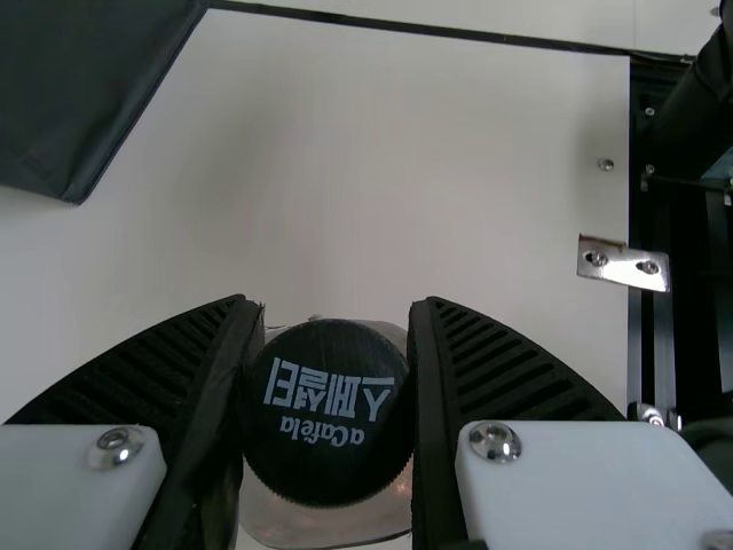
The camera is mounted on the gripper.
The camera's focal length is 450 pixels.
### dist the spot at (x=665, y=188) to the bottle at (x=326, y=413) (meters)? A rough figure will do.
0.42 m

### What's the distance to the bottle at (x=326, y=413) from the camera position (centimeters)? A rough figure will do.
10 cm

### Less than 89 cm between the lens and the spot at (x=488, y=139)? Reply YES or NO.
YES

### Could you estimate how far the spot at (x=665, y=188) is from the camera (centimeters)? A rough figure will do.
39 cm

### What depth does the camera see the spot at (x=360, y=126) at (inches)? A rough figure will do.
17 in

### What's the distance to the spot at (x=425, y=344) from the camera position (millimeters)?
102 mm

